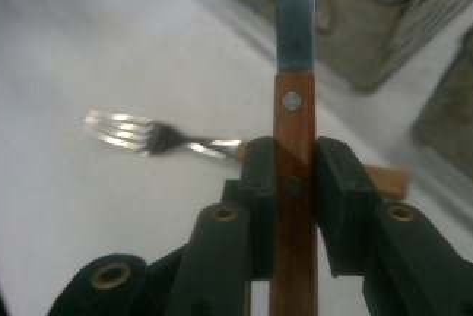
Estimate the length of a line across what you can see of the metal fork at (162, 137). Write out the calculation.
Actual span ≈ 2.0 cm
Opposite edges: (159, 153), (166, 124)
Span in pixels = √((166 − 159)² + (153 − 124)²) = 30 px
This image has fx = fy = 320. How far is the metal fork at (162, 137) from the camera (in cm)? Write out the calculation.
Distance from the camera = focal length × actual span ÷ span in pixels = 320 × 2.0 ÷ 30 = 21.3 cm
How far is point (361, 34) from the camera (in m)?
0.17
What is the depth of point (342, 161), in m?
0.08
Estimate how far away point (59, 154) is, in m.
0.22
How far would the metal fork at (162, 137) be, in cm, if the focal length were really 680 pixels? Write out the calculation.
Distance from the camera = focal length × actual span ÷ span in pixels = 680 × 2.0 ÷ 30 = 45.3 cm
